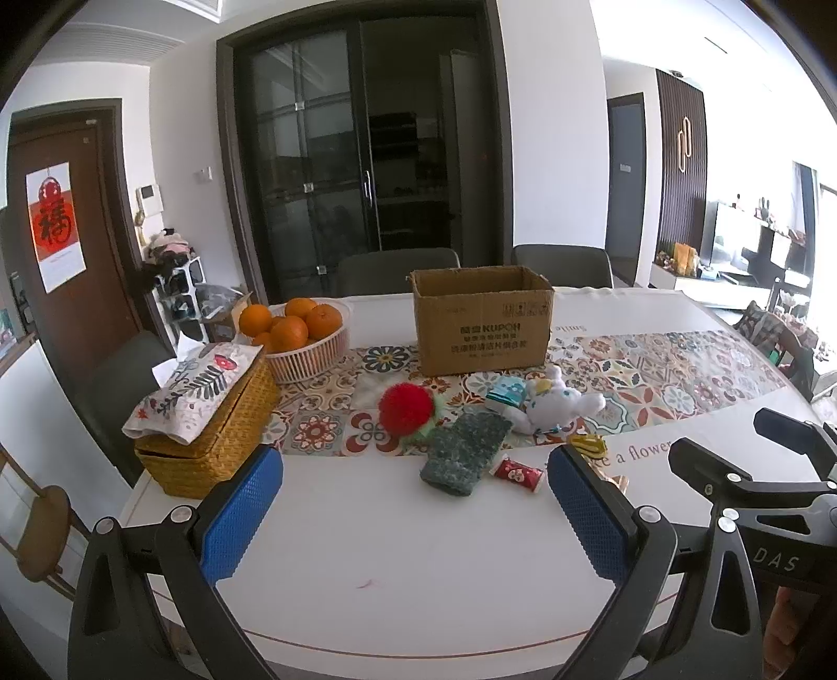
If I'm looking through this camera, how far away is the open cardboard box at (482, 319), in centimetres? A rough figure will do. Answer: 52 centimetres
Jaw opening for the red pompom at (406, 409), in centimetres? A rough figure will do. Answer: 8 centimetres
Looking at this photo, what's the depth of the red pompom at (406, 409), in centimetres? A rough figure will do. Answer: 43 centimetres
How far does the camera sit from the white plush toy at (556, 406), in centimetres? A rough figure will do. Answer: 41 centimetres
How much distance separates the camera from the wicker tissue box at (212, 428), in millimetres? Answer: 360 millimetres
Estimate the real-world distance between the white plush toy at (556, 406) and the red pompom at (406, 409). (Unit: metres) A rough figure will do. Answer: 0.21 metres
